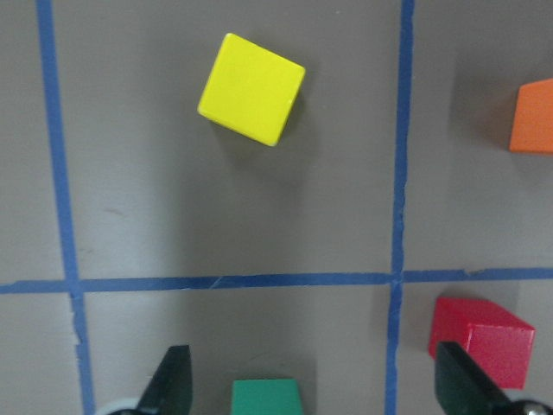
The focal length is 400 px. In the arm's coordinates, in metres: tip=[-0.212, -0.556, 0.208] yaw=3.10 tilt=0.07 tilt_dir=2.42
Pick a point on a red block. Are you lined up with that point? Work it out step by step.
Red block: pixel (492, 335)
Where the gripper would land: (282, 249)
Error right in the image ≈ 0.146 m
Error up in the image ≈ -0.053 m
Image right, in the arm's axes = (cos(yaw), sin(yaw)) = (cos(3.10), sin(3.10)) = (-0.999, 0.042)
Image up, in the arm's axes = (-sin(yaw), cos(yaw)) = (-0.042, -0.999)
Move = error right × image right + error up × image up = 0.146 × (-0.999, 0.042) + (-0.053) × (-0.042, -0.999) = (-0.144, 0.059) m
New position = tip + move = (-0.212, -0.556) + (-0.144, 0.059) = (-0.356, -0.497) m
Length of the move = √((-0.144)² + 0.059²) = 0.156 m
Lined up (within 0.02 m)? 0.156 ≥ 0.02, so no
